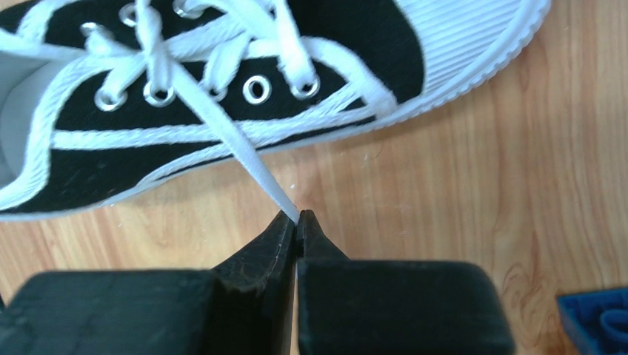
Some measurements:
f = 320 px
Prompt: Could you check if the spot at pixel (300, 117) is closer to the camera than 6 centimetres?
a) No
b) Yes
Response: a

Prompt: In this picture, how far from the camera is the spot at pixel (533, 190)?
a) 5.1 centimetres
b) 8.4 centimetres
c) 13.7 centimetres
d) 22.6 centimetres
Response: c

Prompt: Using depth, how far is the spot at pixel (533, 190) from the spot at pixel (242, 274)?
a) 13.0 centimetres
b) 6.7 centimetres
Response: a

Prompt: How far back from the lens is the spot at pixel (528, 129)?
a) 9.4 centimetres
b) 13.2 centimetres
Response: b

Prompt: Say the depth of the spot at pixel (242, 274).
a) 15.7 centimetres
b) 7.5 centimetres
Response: b

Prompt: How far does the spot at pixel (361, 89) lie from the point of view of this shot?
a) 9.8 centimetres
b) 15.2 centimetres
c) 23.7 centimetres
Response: a

